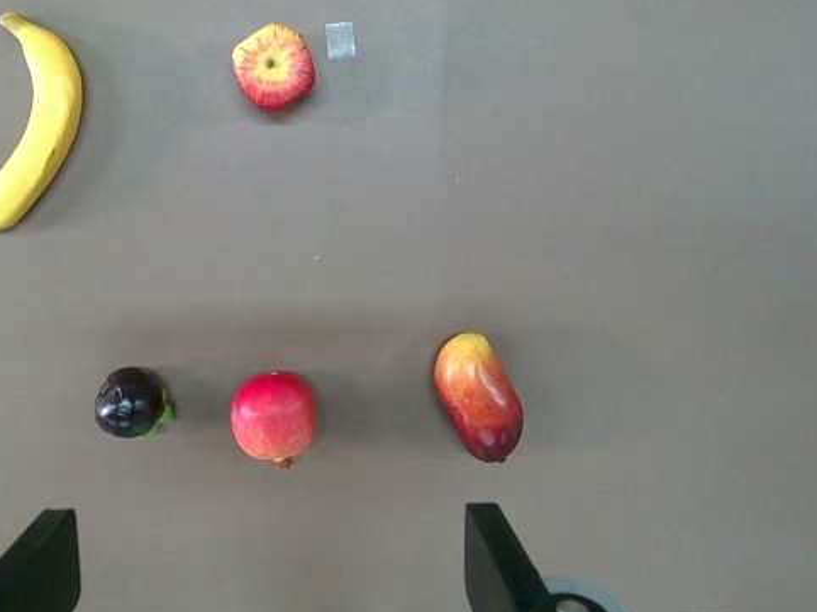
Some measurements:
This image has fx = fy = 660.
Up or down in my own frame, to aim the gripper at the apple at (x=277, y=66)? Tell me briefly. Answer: The gripper should go up.
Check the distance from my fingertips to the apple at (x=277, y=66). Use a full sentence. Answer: The straight-line distance between the gripper tips and the apple at (x=277, y=66) is 42.5 centimetres.
